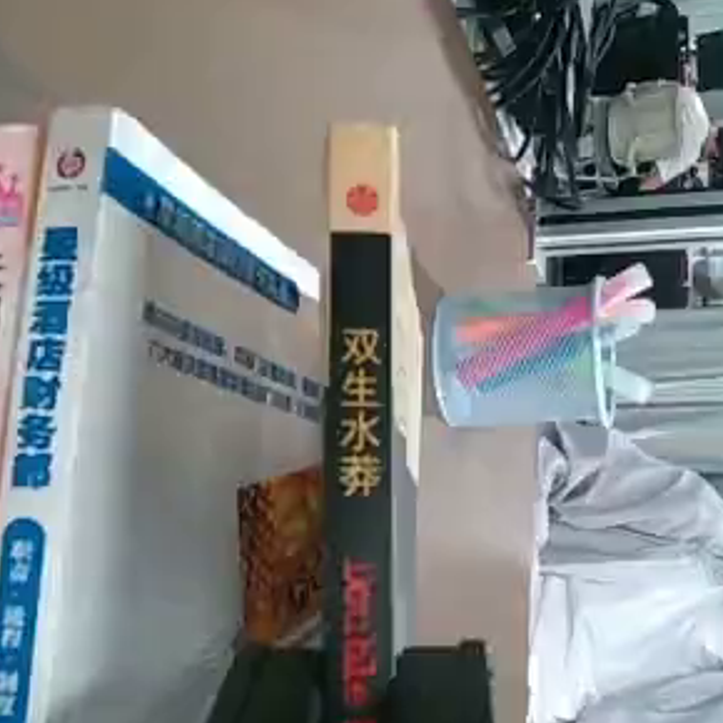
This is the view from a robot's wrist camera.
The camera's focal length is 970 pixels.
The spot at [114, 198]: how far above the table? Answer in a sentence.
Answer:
Its height is 0.046 m.
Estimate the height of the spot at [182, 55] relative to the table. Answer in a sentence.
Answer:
It's 0.000 m up.
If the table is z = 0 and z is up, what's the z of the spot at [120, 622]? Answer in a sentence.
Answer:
Its height is 0.044 m.
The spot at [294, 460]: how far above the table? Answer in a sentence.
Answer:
It's 0.045 m up.
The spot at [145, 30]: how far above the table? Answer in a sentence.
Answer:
It's 0.000 m up.
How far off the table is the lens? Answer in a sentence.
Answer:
It's 0.152 m up.
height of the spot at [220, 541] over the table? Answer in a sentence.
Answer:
It's 0.045 m up.
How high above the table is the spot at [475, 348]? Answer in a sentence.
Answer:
It's 0.027 m up.
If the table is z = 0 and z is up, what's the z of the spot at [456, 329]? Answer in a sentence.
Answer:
It's 0.015 m up.
